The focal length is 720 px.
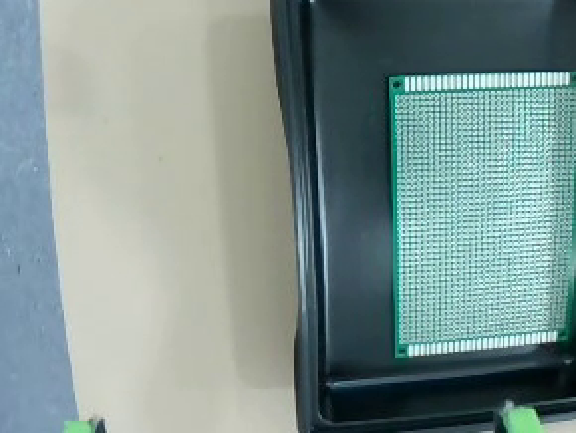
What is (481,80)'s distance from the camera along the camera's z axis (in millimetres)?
268

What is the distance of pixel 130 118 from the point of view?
269 millimetres

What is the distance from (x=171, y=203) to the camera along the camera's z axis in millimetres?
280

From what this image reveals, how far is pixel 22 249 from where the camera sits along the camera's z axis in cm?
119.3

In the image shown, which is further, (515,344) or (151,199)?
(515,344)

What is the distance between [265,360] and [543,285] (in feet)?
0.41

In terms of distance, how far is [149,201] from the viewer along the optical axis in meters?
0.28

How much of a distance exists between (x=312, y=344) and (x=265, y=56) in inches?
4.34

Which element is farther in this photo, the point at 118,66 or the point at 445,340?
the point at 445,340

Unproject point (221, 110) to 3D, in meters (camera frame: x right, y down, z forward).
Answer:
(-0.025, -0.040, 0.270)

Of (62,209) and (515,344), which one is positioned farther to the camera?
(515,344)

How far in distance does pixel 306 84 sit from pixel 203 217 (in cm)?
6.9

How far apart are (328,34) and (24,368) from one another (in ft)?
3.86

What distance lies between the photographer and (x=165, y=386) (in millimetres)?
303

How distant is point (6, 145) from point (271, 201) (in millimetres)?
981

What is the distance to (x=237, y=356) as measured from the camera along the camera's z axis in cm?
30.0

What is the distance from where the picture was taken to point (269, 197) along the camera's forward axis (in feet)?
0.92

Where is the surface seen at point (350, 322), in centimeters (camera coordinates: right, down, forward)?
(2.6, 4.4, 29.6)

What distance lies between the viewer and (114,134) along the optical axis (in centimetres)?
27.1

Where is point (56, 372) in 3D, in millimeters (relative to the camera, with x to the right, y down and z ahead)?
(-429, 289, 1264)

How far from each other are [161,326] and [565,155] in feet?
0.59
